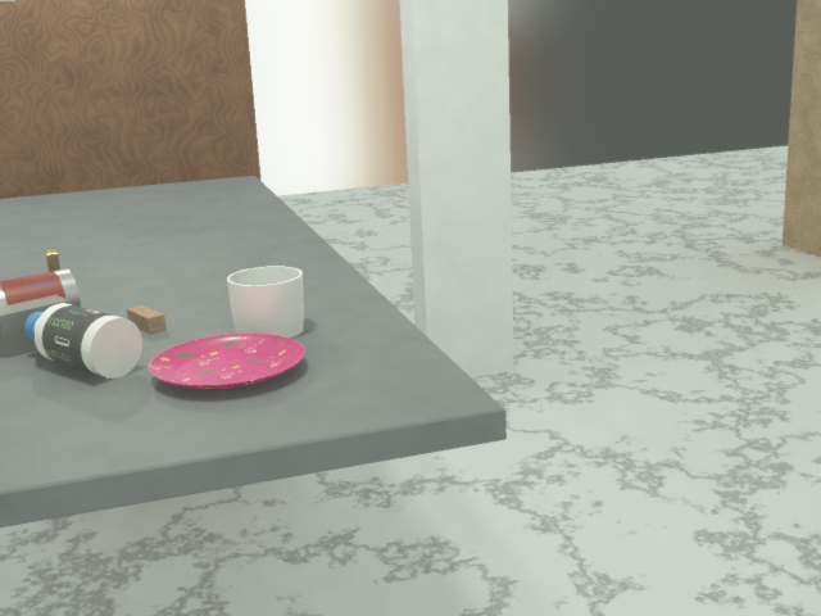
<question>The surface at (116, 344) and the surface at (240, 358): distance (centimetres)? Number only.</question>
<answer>12.0</answer>
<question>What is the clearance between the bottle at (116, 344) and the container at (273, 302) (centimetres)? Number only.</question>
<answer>11.1</answer>
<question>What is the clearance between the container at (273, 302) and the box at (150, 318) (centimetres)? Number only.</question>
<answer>8.1</answer>
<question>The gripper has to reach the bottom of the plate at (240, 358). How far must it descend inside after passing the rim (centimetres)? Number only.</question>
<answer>1.2</answer>
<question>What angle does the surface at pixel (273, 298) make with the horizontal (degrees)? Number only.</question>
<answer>88</answer>
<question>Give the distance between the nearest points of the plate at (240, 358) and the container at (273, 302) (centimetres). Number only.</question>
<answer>1.4</answer>
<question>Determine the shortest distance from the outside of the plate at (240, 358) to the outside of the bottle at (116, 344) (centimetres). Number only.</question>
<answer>1.7</answer>
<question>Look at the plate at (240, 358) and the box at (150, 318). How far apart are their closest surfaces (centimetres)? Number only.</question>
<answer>9.7</answer>
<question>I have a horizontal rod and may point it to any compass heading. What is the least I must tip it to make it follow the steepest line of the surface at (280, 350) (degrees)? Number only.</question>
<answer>21</answer>
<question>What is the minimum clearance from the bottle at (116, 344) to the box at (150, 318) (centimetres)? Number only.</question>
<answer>7.1</answer>
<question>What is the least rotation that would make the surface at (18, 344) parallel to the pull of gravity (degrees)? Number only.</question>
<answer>0</answer>
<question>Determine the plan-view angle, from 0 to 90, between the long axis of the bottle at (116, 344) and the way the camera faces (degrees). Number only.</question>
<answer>51</answer>
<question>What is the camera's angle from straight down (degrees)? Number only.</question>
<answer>73</answer>
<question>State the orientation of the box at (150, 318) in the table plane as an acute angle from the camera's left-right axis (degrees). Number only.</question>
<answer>50</answer>
